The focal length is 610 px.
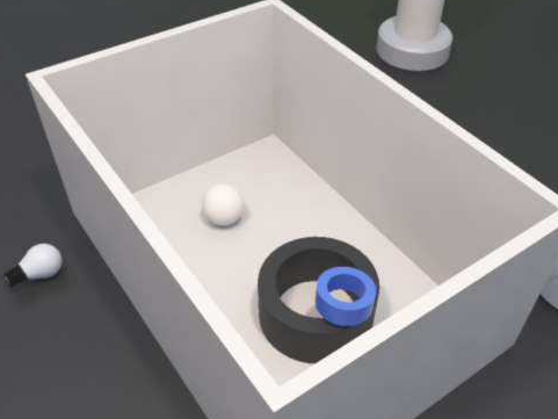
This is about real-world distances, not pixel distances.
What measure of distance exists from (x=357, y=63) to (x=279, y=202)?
0.596ft

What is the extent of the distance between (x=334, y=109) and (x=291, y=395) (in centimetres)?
35.6

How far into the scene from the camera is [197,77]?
2.072ft

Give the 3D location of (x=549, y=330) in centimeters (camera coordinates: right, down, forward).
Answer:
(24.9, 11.1, 55.1)

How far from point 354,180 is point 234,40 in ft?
0.619

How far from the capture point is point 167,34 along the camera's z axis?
1.924 ft

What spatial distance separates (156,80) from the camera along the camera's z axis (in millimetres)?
605

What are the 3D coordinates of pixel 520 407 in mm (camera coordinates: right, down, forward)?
(201, 165, 497)

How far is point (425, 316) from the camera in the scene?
0.362 meters

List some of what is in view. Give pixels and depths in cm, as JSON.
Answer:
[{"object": "bulb", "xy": [35, 265], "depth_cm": 57.3}, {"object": "ball", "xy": [223, 204], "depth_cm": 61.1}]

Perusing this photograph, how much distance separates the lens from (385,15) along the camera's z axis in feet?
3.172

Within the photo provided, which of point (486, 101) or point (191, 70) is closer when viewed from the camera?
point (191, 70)

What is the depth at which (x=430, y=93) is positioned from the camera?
2.681ft

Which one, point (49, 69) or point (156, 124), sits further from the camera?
point (156, 124)

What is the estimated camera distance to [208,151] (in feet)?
2.305

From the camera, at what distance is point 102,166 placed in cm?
45.2

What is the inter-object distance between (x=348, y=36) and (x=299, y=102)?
30.4cm
